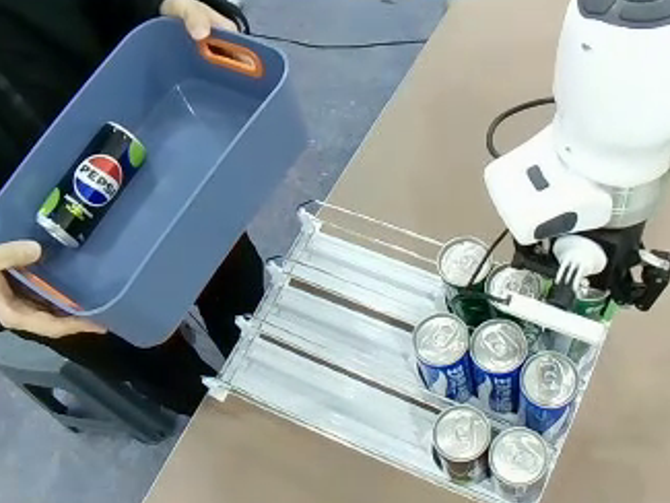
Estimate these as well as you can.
**How far away does the round logo located at (95,182) sit from the point where this was shot? Tell me briefly.**
It's roughly 66.0 cm from the lens.

**Range to point (609,38)? Tell me briefly.**
Close to 37.2 cm.

**Can you tell how far point (52,77) is from the camera? Tell me briefly.**
Point (52,77) sits about 71.4 cm away.

**Is the camera closer to point (314,405) than to point (97,163)?**
no

**How much distance separates the camera from point (118,215)? Tell me briefly.**
69.9 cm from the camera.

**Work out how far point (343,471) is from the camera's viewpoint. Tell me briefly.**
It's 75.3 cm away.

**point (192,141) further than 40 cm from cam**
yes

